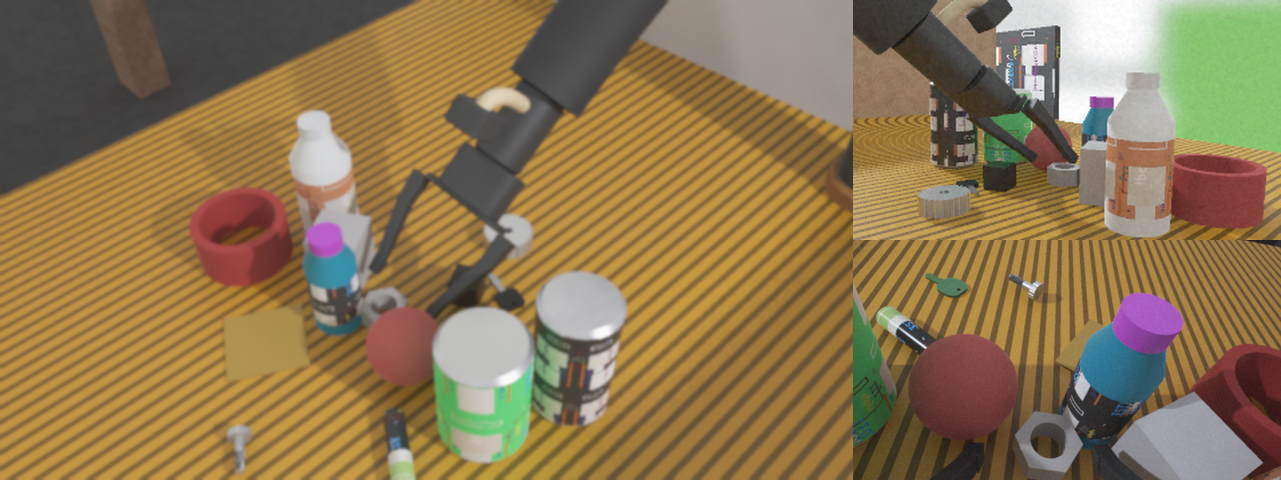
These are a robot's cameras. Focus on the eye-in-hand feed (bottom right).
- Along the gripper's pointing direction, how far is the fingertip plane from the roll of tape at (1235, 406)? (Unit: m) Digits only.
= 0.032
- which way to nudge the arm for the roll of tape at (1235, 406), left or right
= right
